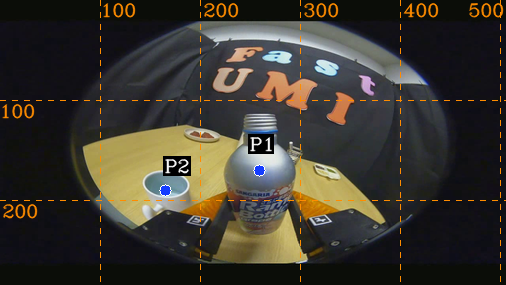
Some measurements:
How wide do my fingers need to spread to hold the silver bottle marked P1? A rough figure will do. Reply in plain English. Maybe 6 centimeters.
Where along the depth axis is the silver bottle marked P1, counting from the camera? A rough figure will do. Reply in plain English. It's roughly 9 centimeters from the lens.
